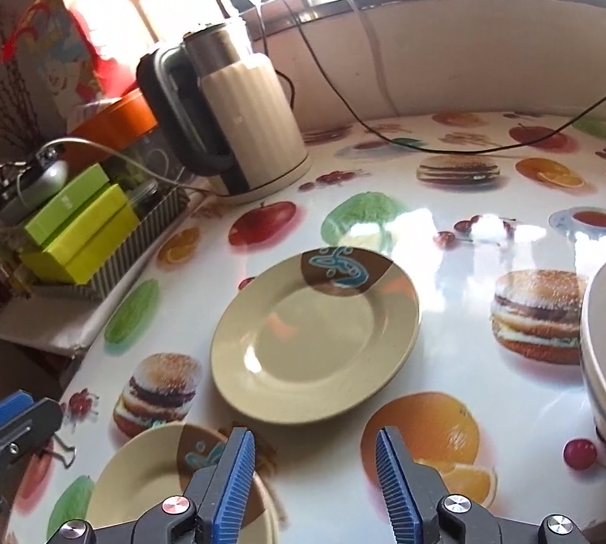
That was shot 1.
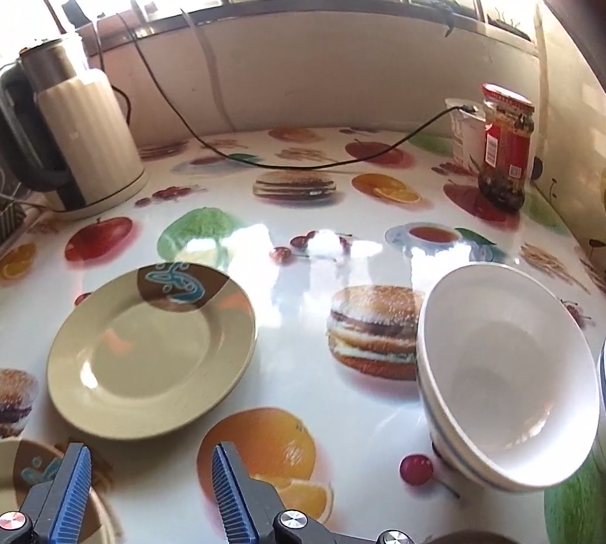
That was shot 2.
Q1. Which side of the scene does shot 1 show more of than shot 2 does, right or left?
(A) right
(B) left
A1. (B)

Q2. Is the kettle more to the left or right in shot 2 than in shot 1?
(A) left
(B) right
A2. (A)

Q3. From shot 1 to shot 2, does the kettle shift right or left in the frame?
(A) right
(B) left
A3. (B)

